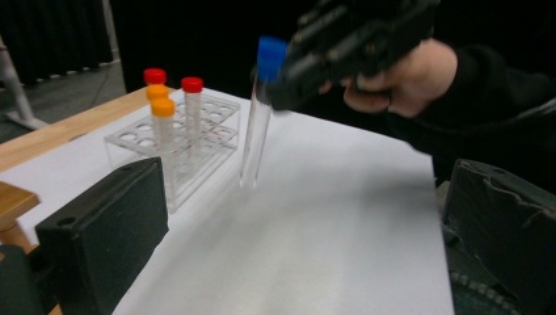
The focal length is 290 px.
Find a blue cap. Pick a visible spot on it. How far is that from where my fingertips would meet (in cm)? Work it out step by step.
Where the fingertips would meet: at (302, 176), depth ~ 11.4 cm
Blue cap: at (273, 46), depth ~ 16.1 cm
Ahead = object depth - fingertip depth = 16.1 - 11.4 = 4.7 cm
Right of the fingertips ~ -1.2 cm
Down from the fingertips ~ -7.1 cm
Straight-line distance = sqrt(ahead**2 + right**2 + down**2) = sqrt(4.7**2 + (-1.2)**2 + (-7.1)**2) = 8.6 cm
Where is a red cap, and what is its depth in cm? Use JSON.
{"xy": [192, 82], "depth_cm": 29.7}
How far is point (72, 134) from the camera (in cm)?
44.7
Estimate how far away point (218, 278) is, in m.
0.253
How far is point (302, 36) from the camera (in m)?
0.205
